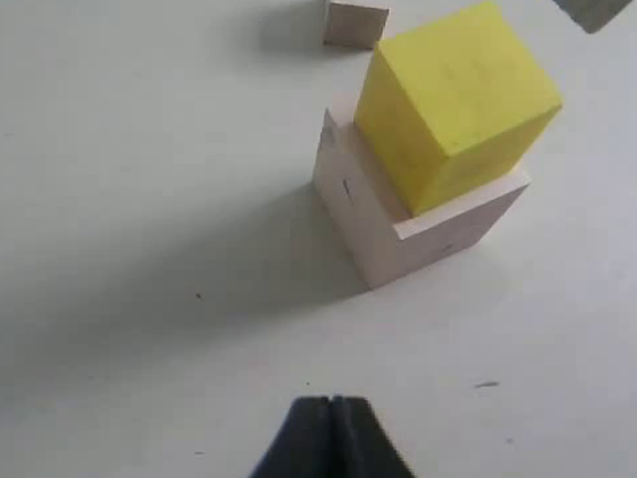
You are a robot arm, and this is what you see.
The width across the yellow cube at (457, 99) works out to 0.08 m.
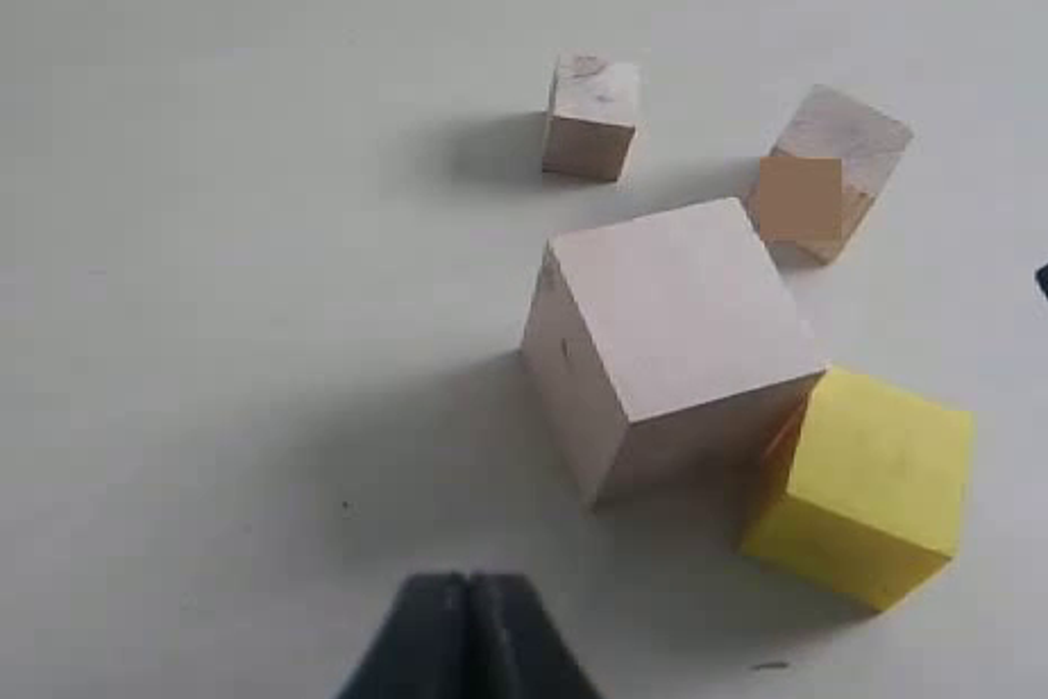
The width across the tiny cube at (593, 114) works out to 0.04 m.
